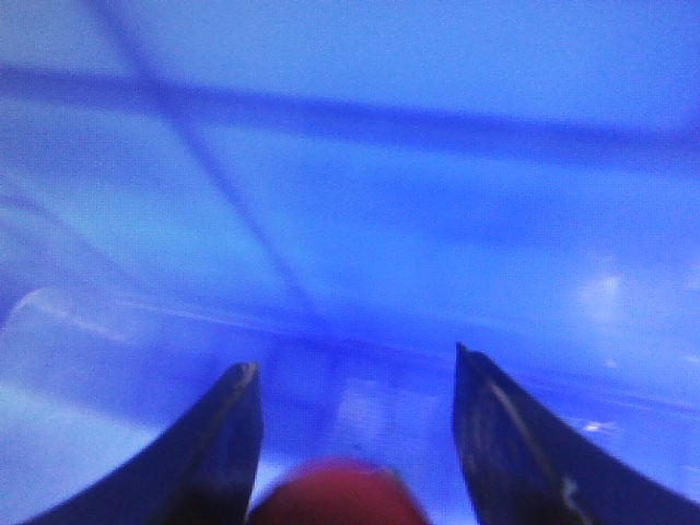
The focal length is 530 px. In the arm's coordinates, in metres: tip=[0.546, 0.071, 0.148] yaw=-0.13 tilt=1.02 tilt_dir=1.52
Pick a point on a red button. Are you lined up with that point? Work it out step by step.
Red button: at (337, 494)
Spot straight below the gripper: (384, 467)
Offset right in the picture ≈ -0.006 m
Offset up in the picture ≈ -0.019 m
Picture right, in the arm's axes = (cos(yaw), sin(yaw)) = (cos(-0.13), sin(-0.13)) = (0.992, -0.130)
Picture up, in the arm's axes = (-sin(yaw), cos(yaw)) = (0.130, 0.992)
Move = offset right × picture right + offset up × picture up = -0.006 × (0.992, -0.130) + (-0.019) × (0.130, 0.992) = (-0.008, -0.018) m
New position = tip + move = (0.546, 0.071) + (-0.008, -0.018) = (0.538, 0.053) m
Length of the move = √((-0.008)² + (-0.018)²) = 0.01970 m
Lined up (within 0.02 m)? 0.01970 < 0.02, so yes
